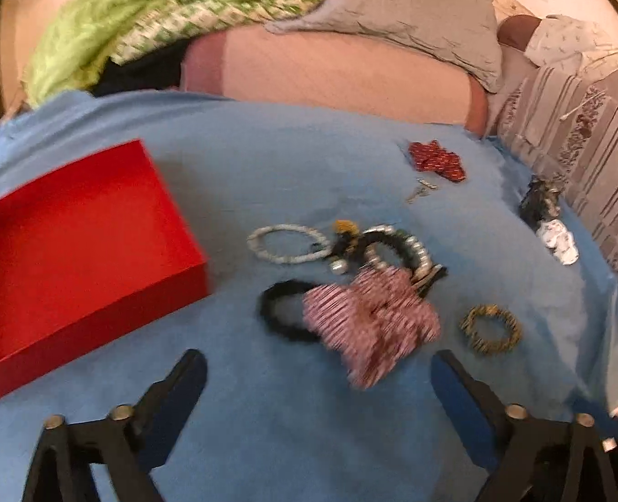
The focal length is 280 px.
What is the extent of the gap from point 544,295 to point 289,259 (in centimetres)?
30.7

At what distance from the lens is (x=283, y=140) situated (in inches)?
15.28

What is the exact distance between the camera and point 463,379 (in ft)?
0.246

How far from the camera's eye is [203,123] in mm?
405

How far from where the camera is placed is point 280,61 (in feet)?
1.656

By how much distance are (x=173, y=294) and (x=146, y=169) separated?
199mm

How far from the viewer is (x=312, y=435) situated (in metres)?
0.135

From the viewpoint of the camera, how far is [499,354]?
189 mm

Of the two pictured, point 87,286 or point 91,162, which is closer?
point 87,286

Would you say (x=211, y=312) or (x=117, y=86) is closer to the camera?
(x=211, y=312)

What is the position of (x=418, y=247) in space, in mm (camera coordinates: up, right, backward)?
(5, 108, -263)

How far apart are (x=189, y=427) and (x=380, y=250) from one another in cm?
21.2

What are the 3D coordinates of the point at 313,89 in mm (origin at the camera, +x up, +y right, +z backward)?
(359, 7, -551)

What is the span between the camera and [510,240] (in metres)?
0.316

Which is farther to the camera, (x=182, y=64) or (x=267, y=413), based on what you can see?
(x=182, y=64)

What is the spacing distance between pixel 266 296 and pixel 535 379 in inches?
9.81

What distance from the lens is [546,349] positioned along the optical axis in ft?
0.626
